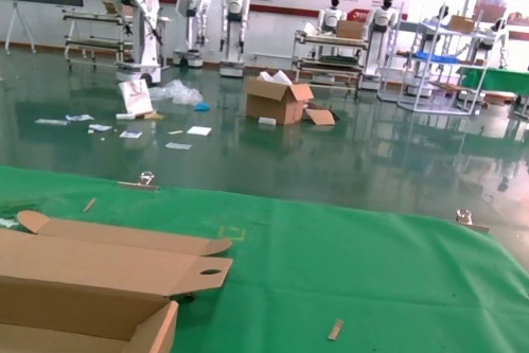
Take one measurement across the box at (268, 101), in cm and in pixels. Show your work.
True size ≈ 57.3 cm
Endpoints: (247, 98), (303, 106)
Size in pixels = √((303 − 247)² + (106 − 98)²) = 57 px
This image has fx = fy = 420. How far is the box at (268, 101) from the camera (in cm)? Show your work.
Distance = focal length × true size / size in pixels = 420 × 57.3 / 57 = 422.2 cm
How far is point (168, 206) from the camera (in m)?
0.694
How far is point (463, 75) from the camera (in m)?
4.979
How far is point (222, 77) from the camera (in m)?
5.823
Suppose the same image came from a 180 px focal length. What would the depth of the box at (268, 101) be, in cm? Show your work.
Distance = focal length × true size / size in pixels = 180 × 57.3 / 57 = 180.9 cm
